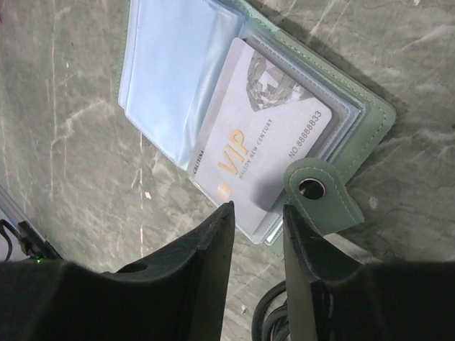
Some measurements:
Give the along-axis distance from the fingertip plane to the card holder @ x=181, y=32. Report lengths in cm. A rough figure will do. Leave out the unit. 7
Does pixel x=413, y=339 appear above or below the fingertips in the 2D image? below
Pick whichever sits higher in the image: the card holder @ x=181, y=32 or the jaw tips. the card holder @ x=181, y=32
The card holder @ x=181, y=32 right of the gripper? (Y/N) N
